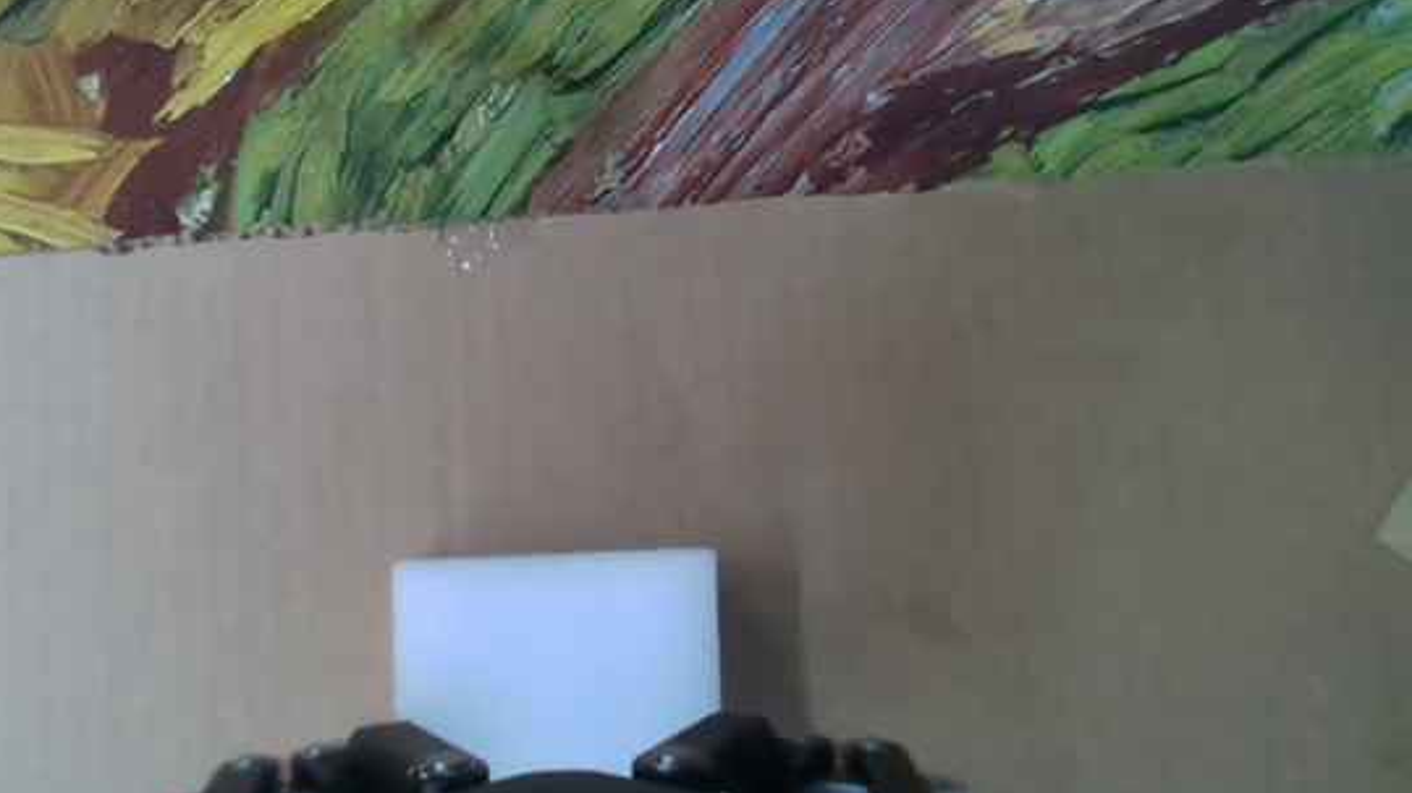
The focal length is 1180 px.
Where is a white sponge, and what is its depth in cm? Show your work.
Pixel: (559, 645)
Edges: (395, 668), (720, 659)
Span in the image = sqrt((720 - 395)**2 + (668 - 659)**2) = 325 px
Actual span ~ 6.7 cm
Depth = focal length * actual span / span in the image = 1180 * 6.7 / 325 = 24.3 cm
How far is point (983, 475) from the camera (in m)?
0.28
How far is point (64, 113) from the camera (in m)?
0.30
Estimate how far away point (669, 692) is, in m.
0.24
